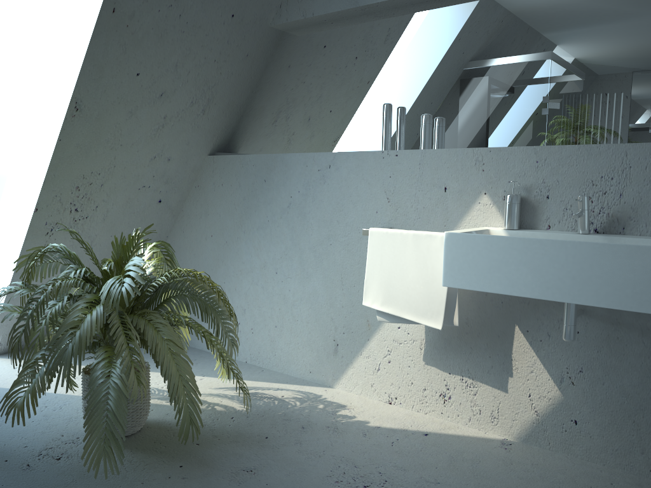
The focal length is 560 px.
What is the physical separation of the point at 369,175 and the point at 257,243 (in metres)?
0.85

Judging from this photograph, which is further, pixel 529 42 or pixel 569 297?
pixel 529 42

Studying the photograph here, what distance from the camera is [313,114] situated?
10.1ft

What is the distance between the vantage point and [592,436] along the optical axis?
7.16ft

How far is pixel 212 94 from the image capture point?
10.3 ft

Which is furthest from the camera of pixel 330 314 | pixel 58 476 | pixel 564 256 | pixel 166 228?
pixel 166 228

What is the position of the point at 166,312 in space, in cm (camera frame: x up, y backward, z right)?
(-29, -235, -66)

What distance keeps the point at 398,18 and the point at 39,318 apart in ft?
6.75

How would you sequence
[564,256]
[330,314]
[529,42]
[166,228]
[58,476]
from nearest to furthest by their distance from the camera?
[564,256] < [58,476] < [529,42] < [330,314] < [166,228]

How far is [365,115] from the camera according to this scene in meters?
2.86

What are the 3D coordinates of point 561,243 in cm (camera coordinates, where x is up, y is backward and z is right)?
(0, -182, 76)

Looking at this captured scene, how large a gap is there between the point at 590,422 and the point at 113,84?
2550 mm

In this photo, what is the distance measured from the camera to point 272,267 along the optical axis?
317 cm

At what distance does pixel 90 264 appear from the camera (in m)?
3.42

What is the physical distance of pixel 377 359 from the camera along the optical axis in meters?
2.77

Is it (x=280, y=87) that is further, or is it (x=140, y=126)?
(x=280, y=87)

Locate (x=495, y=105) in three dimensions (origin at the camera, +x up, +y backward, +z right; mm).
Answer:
(603, -2448, 738)

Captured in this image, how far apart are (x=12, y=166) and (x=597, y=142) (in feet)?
9.32

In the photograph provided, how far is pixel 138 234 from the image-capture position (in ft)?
7.18

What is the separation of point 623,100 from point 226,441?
2065mm

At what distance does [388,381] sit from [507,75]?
4.94 feet

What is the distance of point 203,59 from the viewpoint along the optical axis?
9.59ft
